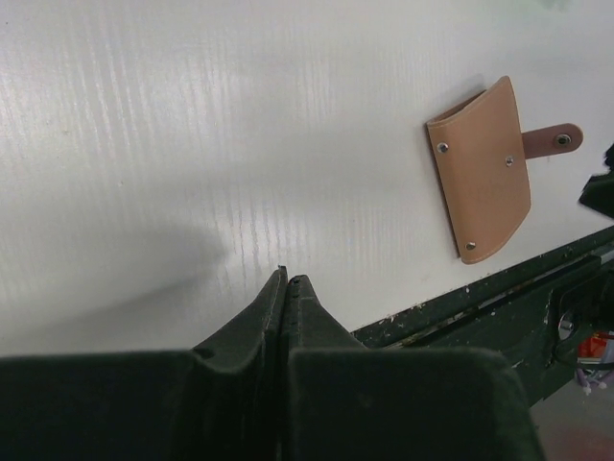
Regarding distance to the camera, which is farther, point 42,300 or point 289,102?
point 289,102

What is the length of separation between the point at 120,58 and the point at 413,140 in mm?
164

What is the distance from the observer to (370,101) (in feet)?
0.69

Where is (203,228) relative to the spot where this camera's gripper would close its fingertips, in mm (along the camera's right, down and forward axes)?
(-41, -22, 21)

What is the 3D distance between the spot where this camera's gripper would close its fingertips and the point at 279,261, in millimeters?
46

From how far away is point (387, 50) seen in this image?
212mm

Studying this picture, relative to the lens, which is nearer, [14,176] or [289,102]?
[14,176]

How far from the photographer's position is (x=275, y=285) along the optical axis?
0.405ft

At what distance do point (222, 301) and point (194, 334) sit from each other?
2.0cm

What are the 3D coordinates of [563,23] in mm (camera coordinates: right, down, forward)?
(210, -175, 307)

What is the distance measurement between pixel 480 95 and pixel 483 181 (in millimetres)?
55

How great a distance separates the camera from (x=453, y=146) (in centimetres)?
22.8

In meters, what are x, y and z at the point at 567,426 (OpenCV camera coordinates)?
(0.296, 0.220, 0.426)

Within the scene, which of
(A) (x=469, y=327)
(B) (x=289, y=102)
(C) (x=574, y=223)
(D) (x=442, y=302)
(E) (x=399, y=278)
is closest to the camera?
(B) (x=289, y=102)

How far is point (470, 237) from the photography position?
9.97 inches

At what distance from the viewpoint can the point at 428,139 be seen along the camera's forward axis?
240 mm

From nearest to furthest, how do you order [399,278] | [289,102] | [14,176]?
[14,176], [289,102], [399,278]

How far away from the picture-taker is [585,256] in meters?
0.40

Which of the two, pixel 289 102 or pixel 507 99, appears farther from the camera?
pixel 507 99

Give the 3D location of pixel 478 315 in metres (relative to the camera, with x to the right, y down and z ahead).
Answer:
(0.139, 0.066, 0.308)

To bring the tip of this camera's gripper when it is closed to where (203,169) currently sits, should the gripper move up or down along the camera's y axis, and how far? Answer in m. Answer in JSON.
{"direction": "up", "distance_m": 0.048}

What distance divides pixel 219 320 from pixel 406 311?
0.14m

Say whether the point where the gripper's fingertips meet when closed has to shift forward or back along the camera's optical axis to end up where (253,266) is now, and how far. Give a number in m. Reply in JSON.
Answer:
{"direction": "forward", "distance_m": 0.037}

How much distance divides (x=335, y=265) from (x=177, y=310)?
0.09m

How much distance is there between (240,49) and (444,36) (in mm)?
141

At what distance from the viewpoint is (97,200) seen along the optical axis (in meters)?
0.15

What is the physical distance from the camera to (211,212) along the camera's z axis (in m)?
0.17
